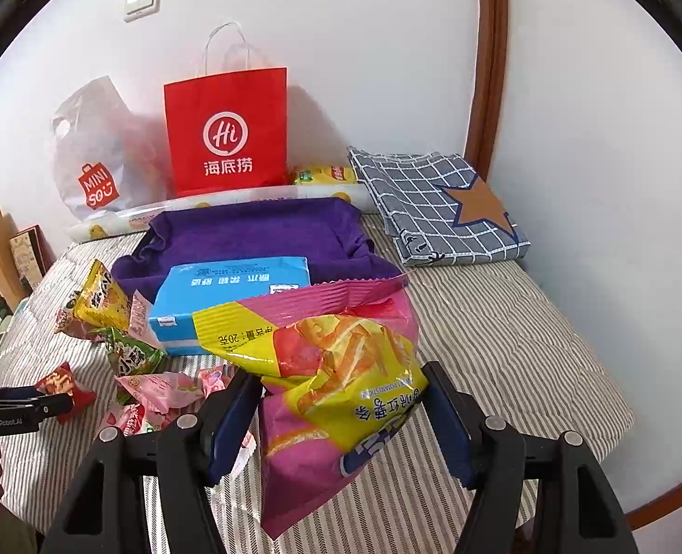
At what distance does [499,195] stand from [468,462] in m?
0.705

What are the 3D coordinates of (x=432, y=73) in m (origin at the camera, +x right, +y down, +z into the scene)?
(0.213, -0.483, 0.530)

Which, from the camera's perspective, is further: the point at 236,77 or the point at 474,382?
the point at 236,77

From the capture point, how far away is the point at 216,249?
1.337 feet

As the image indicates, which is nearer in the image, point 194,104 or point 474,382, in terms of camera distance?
point 474,382

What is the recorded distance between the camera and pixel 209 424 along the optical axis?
0.067m

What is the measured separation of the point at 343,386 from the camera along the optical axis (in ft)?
0.273

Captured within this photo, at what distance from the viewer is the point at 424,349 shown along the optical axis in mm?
284

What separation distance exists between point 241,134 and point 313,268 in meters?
0.312

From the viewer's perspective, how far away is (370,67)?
51.0 cm

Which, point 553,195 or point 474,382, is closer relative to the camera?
point 474,382

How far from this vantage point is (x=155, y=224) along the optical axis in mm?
411

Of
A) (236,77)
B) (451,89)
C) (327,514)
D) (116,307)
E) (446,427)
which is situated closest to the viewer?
(446,427)

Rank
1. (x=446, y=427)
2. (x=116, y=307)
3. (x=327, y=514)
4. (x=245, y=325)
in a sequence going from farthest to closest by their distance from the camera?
(x=116, y=307) → (x=327, y=514) → (x=245, y=325) → (x=446, y=427)

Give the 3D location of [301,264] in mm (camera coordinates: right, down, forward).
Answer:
(-41, -13, 293)

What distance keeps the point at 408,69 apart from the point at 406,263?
477mm

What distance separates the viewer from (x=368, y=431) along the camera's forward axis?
3.19 inches

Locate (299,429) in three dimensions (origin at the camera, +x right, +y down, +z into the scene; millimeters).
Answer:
(-13, 47, 79)

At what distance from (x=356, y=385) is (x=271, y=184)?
1.654ft

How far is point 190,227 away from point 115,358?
1.003ft

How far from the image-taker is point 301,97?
531 millimetres

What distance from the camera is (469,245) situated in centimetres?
42.7

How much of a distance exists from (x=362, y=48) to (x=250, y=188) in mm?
395
